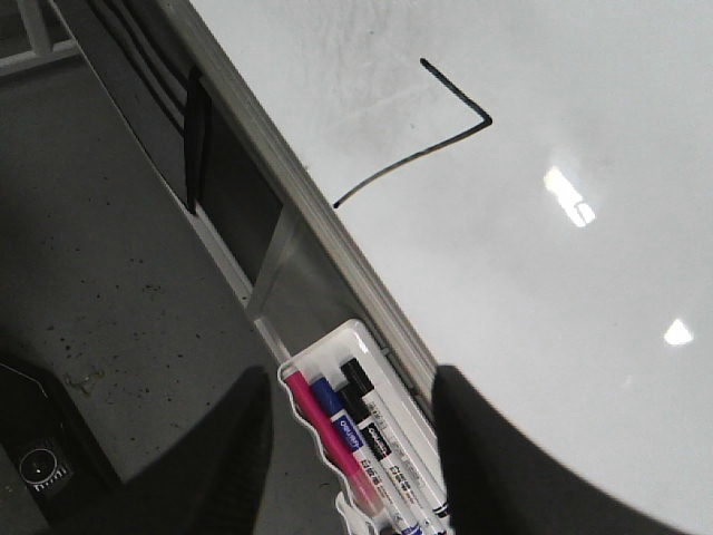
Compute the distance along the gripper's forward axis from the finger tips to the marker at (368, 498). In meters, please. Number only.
0.241
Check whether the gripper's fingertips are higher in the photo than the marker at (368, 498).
yes
